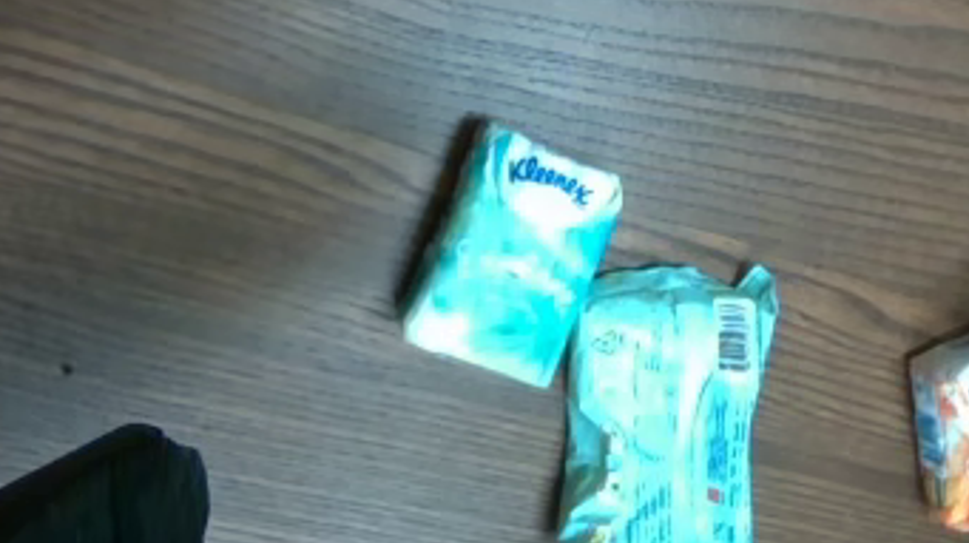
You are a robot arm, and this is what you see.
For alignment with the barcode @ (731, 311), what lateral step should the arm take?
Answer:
Just about 4cm to the right.
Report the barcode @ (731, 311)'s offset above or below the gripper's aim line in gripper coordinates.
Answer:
Move the gripper 12cm down.
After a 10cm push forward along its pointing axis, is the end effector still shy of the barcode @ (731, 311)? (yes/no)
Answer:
yes
